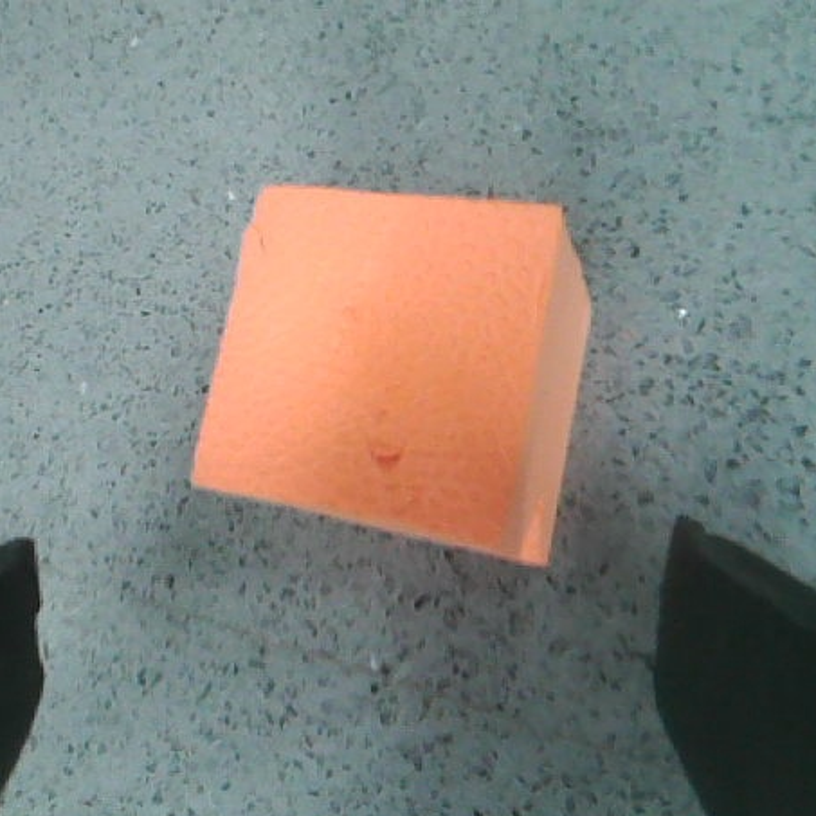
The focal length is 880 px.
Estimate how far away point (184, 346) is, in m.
0.243
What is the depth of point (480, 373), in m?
0.148
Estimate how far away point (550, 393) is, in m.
0.162
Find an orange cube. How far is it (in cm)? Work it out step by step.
Location: (397, 382)
Endpoints: (368, 525), (433, 197)
Size in pixels = √((433 − 368)² + (525 − 197)²) = 334 px
Real size ≈ 5.9 cm
Depth = focal length × real size / size in pixels = 880 × 5.9 / 334 = 15.5 cm
